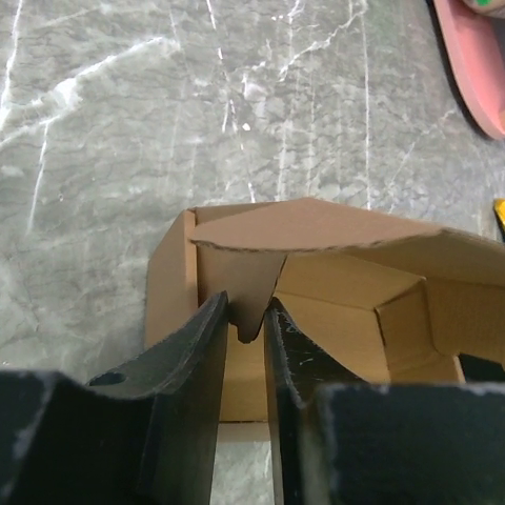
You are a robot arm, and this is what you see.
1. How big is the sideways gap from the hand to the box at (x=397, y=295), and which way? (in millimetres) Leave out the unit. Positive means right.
+99
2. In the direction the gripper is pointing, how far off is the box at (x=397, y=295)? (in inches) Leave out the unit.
3.2
